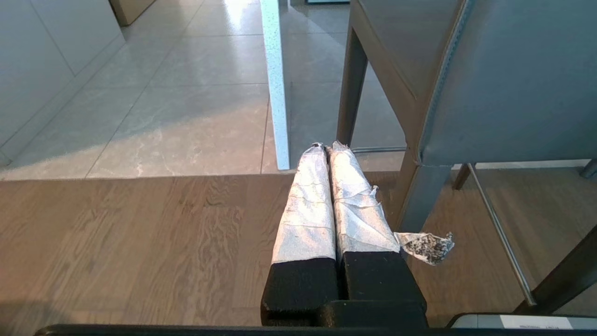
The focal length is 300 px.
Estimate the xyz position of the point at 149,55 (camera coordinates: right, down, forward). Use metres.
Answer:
(-0.863, -0.676, 1.747)

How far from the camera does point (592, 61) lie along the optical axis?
225 mm

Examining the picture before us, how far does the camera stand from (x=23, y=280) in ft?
2.664

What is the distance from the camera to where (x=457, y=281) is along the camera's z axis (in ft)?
2.557

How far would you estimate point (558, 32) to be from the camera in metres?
0.208

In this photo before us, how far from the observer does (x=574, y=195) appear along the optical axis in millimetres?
958

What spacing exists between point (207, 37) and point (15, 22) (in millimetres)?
948

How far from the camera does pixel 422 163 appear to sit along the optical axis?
0.306m

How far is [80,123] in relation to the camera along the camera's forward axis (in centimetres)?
130.0

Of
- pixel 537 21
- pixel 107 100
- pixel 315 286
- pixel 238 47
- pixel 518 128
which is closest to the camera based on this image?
pixel 315 286

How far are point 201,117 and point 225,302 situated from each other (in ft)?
2.696

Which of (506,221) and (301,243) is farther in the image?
(506,221)

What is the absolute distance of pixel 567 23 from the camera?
0.667ft

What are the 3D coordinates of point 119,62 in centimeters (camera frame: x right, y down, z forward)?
(-101.0, -61.9, 170.0)

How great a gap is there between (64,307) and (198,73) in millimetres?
1188

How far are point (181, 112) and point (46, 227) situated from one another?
0.647 metres

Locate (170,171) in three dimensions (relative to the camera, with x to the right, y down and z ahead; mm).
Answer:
(-458, -4, 1079)

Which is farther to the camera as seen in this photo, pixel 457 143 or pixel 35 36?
pixel 35 36

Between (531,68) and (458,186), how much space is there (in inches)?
33.17

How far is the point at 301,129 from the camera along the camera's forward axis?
1225 mm

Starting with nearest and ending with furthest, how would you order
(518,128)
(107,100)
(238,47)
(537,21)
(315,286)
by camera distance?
(315,286) → (537,21) → (518,128) → (107,100) → (238,47)

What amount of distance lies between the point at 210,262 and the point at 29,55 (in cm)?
119.0

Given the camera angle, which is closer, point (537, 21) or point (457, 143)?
point (537, 21)
